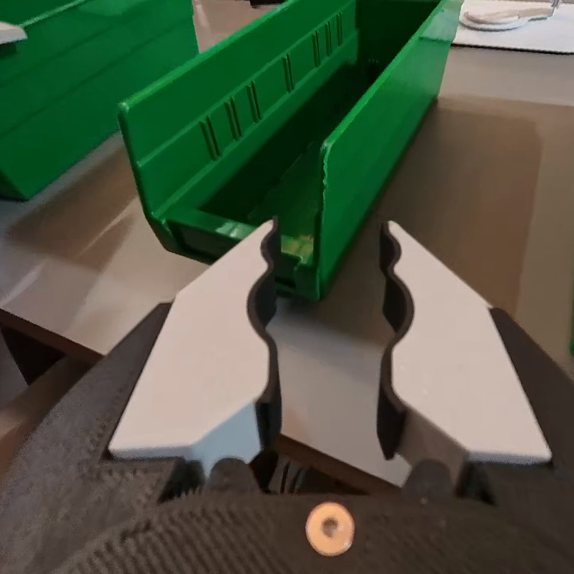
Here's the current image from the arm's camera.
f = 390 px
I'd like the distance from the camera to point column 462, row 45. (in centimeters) 41.7 cm
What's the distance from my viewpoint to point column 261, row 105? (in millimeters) 246 mm
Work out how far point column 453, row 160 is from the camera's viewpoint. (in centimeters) 28.6 cm
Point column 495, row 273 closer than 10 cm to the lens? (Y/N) N
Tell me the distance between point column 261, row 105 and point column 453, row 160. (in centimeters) 15.2 cm
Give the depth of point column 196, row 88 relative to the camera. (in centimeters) 20.0 cm
